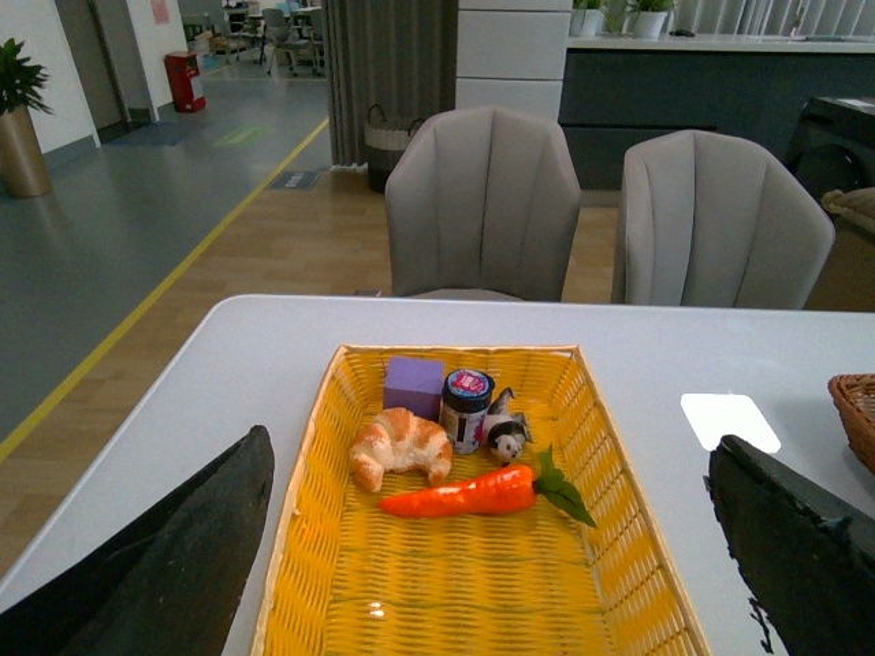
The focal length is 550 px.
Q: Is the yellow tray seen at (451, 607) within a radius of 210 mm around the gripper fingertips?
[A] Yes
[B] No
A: B
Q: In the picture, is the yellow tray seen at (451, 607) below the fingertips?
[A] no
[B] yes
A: B
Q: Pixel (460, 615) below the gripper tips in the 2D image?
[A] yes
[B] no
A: A
